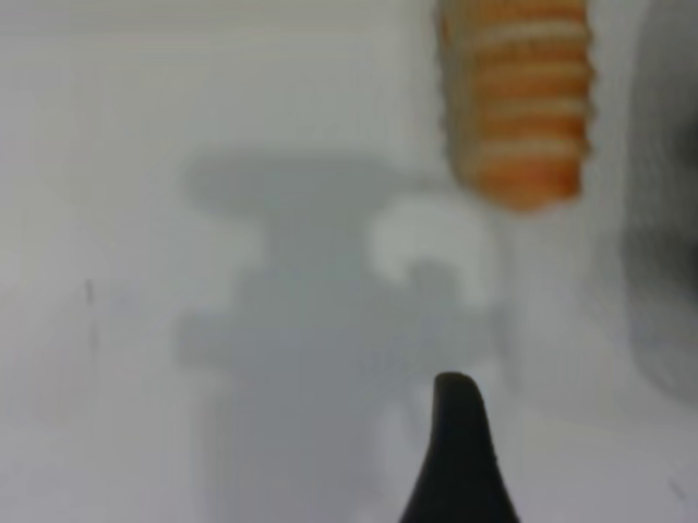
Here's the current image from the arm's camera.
Based on this photo, what's the distance between the spot at pixel column 406, row 452 and the spot at pixel column 159, row 345?
(1) 7.3 inches
(2) 5.1 inches
(3) 3.6 inches
(4) 10.4 inches
-> 2
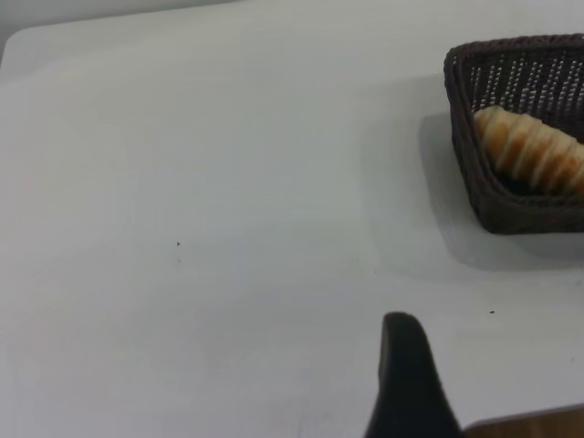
Based on this photo, what's the distance between the spot at pixel column 476, row 123 and the spot at pixel column 177, row 116?
(1) 3.6 inches
(2) 12.8 inches
(3) 6.8 inches
-> 2
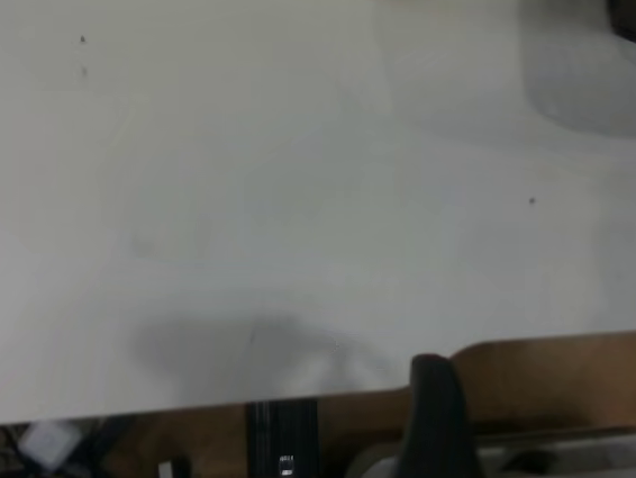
Based on this photo, what's the distance between the spot at pixel column 635, row 321 and the spot at pixel column 200, row 16?
(1) 8.2 inches
(2) 13.3 inches
-> 2
